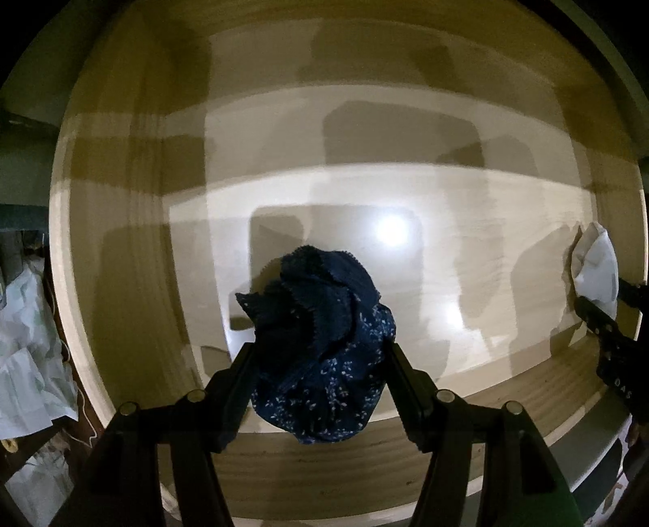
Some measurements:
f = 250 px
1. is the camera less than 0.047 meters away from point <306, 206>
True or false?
false
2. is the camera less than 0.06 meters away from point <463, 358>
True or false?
false
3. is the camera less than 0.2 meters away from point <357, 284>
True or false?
true
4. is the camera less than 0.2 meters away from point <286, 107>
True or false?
true
